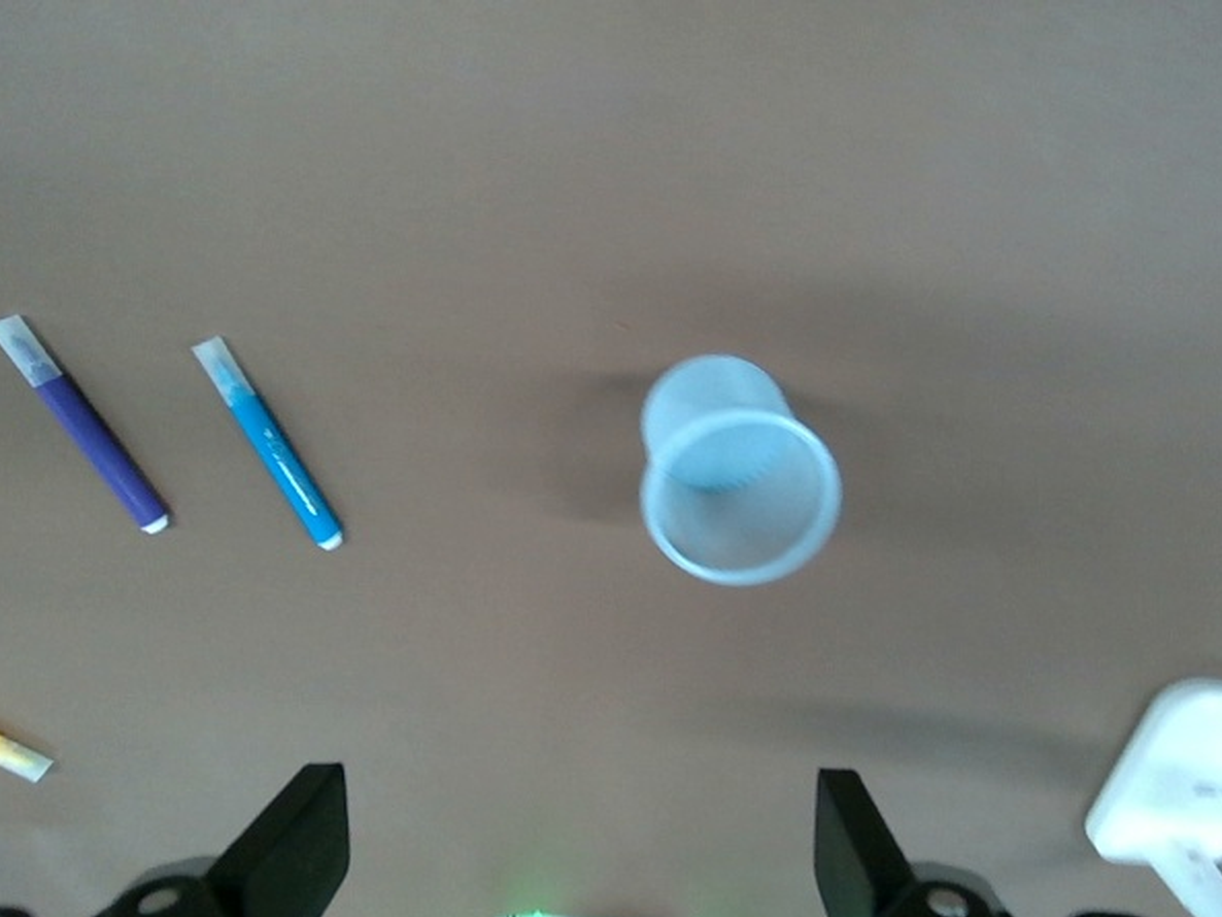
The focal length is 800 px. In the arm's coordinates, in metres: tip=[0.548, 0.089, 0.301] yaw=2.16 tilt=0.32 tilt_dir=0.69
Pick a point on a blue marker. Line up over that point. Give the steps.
Blue marker: at (277, 466)
Spot straight below the gripper: (597, 374)
Error right in the picture ≈ -0.181 m
Error up in the picture ≈ -0.045 m
Picture right, in the arm's axes = (cos(yaw), sin(yaw)) = (cos(2.16), sin(2.16)) = (-0.556, 0.831)
Picture up, in the arm's axes = (-sin(yaw), cos(yaw)) = (-0.831, -0.556)
Move = error right × picture right + error up × picture up = -0.181 × (-0.556, 0.831) + (-0.045) × (-0.831, -0.556) = (0.138, -0.125) m
Target = tip + move = (0.548, 0.089) + (0.138, -0.125) = (0.686, -0.036) m
Distance to move = √(0.138² + (-0.125)²) = 0.186 m
Lined up before moving (within 0.02 m)? 0.186 ≥ 0.02, so no
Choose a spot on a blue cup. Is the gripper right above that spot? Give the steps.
Blue cup: at (738, 495)
Spot straight below the gripper: (597, 374)
Error right in the picture ≈ 0.079 m
Error up in the picture ≈ -0.071 m
Picture right, in the arm's axes = (cos(yaw), sin(yaw)) = (cos(2.16), sin(2.16)) = (-0.556, 0.831)
Picture up, in the arm's axes = (-sin(yaw), cos(yaw)) = (-0.831, -0.556)
Move = error right × picture right + error up × picture up = 0.079 × (-0.556, 0.831) + (-0.071) × (-0.831, -0.556) = (0.015, 0.105) m
Target = tip + move = (0.548, 0.089) + (0.015, 0.105) = (0.563, 0.194) m
Distance to move = √(0.015² + 0.105²) = 0.106 m
Lined up (within 0.02 m)? 0.106 ≥ 0.02, so no
